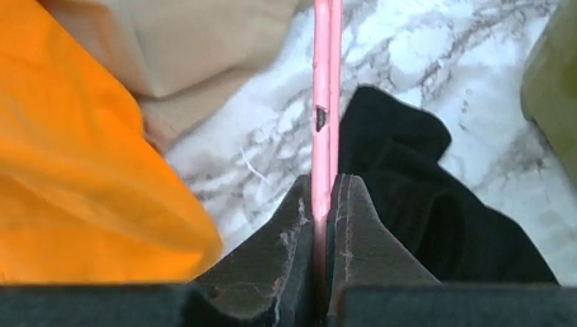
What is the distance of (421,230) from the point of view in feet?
1.083

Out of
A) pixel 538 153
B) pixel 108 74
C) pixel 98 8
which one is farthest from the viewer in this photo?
pixel 538 153

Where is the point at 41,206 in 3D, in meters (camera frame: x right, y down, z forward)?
(-0.122, 0.021, 0.294)

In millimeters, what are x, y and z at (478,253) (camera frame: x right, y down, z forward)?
(137, 65, 388)

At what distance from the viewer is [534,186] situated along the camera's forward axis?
0.441 m

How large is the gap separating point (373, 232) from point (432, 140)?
34.6 centimetres

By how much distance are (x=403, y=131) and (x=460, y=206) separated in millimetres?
95

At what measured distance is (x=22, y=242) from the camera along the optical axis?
0.311m

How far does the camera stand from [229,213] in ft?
1.435

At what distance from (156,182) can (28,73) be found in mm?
103

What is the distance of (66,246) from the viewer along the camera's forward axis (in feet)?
1.030

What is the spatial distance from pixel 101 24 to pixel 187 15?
0.231ft

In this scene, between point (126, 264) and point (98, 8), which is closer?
point (126, 264)

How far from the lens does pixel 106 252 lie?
0.324m

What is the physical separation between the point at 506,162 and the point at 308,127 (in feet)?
0.560

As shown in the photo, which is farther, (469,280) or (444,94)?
(444,94)

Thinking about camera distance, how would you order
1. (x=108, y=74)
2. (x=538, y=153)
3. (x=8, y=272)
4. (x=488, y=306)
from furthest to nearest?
1. (x=538, y=153)
2. (x=108, y=74)
3. (x=8, y=272)
4. (x=488, y=306)

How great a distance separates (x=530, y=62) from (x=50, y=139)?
14.05 inches

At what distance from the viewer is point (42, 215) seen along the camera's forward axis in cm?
29.7

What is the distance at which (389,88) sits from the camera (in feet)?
1.556

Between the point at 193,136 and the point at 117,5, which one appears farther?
the point at 193,136

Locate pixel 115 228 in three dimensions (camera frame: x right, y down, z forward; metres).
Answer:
(-0.081, 0.030, 0.276)

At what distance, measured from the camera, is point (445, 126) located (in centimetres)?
44.7
